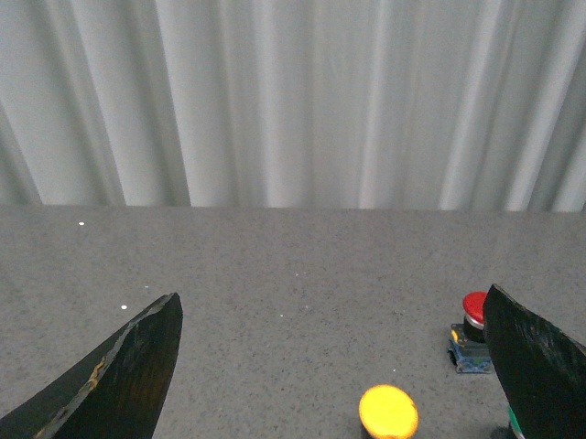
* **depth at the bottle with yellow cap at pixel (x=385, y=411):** 23.8 cm
